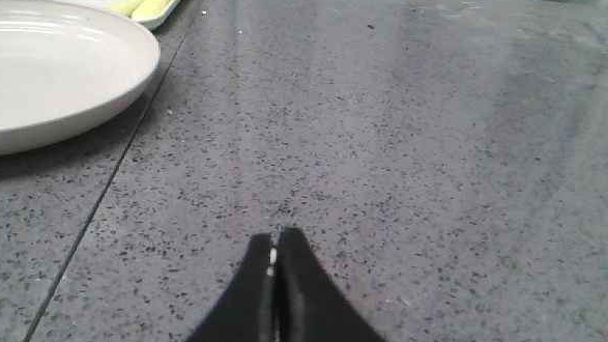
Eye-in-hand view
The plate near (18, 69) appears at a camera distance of 0.328 m.
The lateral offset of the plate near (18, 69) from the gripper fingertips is 0.168 m left.
